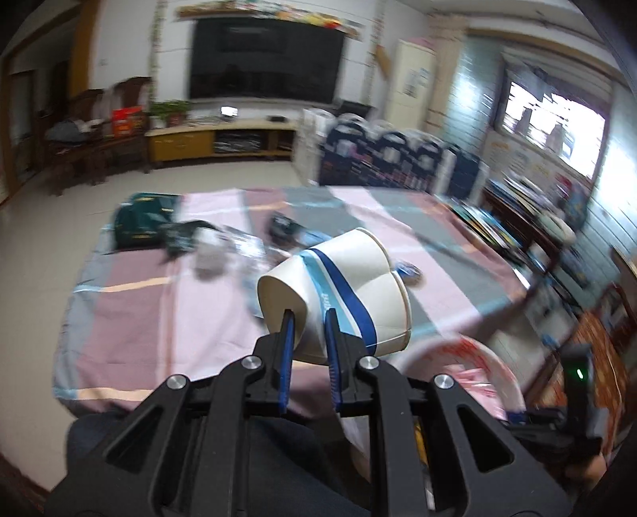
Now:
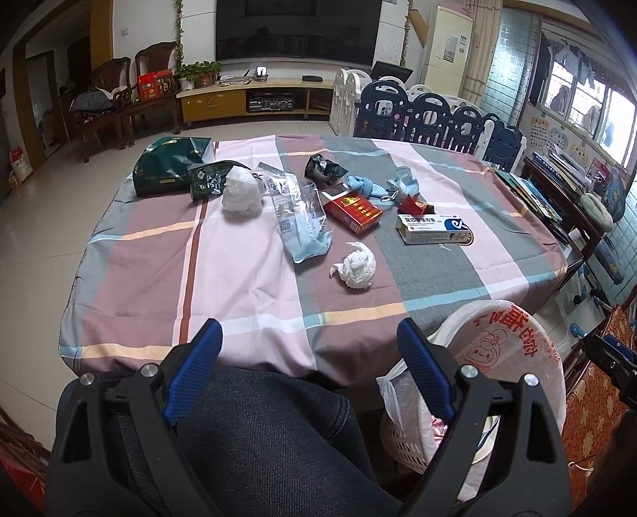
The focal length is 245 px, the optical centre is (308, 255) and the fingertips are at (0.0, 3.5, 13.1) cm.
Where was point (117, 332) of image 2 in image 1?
[109, 377]
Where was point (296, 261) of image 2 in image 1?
[259, 315]
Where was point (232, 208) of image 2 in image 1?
[201, 266]
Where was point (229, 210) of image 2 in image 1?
[199, 268]
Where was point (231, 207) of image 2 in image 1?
[201, 266]
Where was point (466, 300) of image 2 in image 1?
[415, 339]
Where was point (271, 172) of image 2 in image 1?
[236, 234]
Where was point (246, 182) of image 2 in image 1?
[213, 244]
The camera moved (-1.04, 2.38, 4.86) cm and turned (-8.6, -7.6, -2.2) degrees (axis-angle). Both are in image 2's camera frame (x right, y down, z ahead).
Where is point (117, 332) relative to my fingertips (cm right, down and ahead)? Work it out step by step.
Same point in image 1: (109, 377)
Lens distortion: too large to triangulate
Estimated depth ≈ 20.4 cm
Right of the camera ≈ -21.6 cm
Down from the camera ≈ 8.7 cm
Offset = (right, down, depth) - fingertips = (-21.6, 8.7, 20.4) - (0.0, 3.5, 13.1) = (-21.6, 5.2, 7.3) cm
Between the fingers? no
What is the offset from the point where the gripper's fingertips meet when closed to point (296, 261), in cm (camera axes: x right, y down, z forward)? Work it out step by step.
Same point in image 1: (259, 315)
Lens distortion: too large to triangulate
Estimated depth ≈ 28.9 cm
Right of the camera = (x - centre x) * depth / focal length = (296 - 308) * 28.9 / 245 = -1.4 cm
Down from the camera = (y - centre y) * depth / focal length = (261 - 255) * 28.9 / 245 = 0.7 cm
Offset = (right, down, depth) - fingertips = (-1.4, 0.7, 28.9) - (0.0, 3.5, 13.1) = (-1.4, -2.8, 15.8) cm
Between the fingers? no
